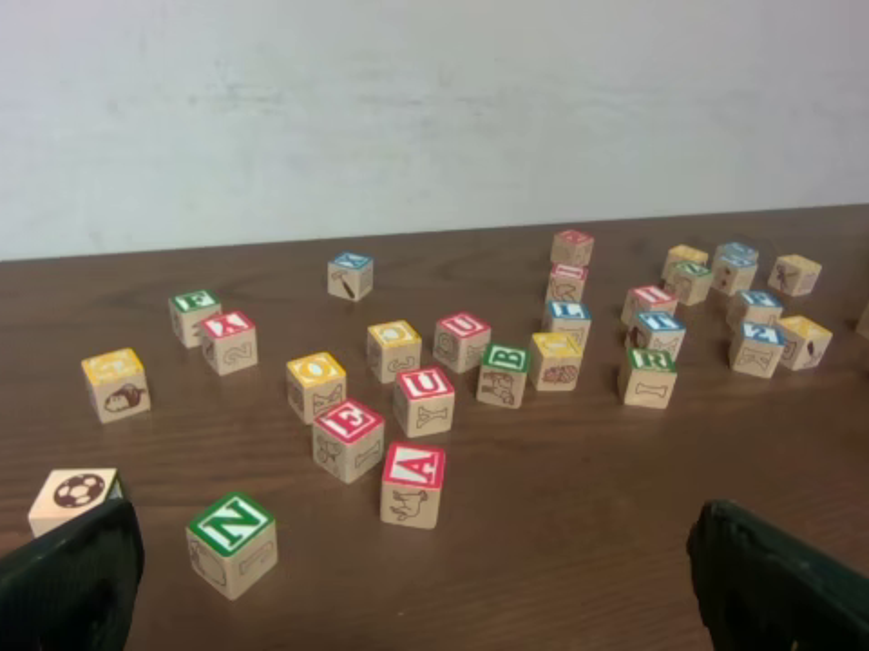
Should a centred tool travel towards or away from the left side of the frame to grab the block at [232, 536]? towards
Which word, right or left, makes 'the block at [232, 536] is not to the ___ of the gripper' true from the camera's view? right
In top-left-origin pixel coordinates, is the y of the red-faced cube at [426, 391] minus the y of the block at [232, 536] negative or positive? negative
